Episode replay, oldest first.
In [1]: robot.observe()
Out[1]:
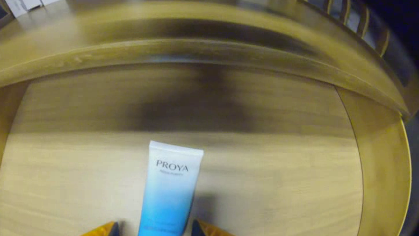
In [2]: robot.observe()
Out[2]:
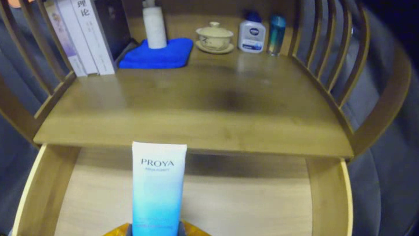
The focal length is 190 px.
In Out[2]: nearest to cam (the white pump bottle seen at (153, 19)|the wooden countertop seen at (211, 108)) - the wooden countertop
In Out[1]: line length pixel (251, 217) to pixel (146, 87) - 19.1 cm
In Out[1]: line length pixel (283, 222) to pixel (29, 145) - 29.6 cm
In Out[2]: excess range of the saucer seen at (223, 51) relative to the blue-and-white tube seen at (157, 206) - 30.6 cm
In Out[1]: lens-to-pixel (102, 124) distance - 17.0 cm
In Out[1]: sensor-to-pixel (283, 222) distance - 14.8 cm
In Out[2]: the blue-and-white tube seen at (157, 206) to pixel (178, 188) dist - 2.0 cm
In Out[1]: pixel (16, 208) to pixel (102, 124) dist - 15.3 cm
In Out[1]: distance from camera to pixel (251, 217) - 14.6 cm
